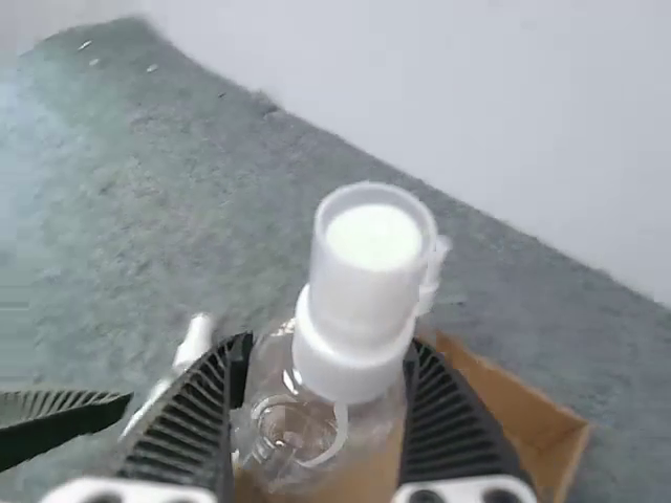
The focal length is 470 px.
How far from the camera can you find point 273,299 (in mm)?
418

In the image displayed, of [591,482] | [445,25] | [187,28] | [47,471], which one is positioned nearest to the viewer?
[47,471]

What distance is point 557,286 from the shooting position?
19.73 inches

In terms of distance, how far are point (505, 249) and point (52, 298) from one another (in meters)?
0.44

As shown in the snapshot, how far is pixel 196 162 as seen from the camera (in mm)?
506

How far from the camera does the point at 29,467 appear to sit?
0.29 m

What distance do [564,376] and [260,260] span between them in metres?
0.30

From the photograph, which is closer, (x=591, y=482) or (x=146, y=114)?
(x=591, y=482)

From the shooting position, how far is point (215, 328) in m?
0.39

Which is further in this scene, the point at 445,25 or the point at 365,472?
the point at 445,25

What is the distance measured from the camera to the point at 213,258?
1.425 feet

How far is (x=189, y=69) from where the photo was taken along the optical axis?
0.61 metres

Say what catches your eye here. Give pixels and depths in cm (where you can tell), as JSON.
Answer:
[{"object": "bottle", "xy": [352, 313]}, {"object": "cardboard box", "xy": [529, 430], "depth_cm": 36.9}]

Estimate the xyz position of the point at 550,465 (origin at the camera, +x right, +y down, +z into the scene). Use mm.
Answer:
(149, 155, 343)

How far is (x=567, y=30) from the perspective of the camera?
40.3 centimetres

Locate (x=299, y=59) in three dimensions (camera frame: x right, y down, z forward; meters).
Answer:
(-0.056, -0.235, 0.577)

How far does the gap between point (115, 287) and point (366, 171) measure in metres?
0.29

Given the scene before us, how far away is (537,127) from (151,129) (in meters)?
0.41
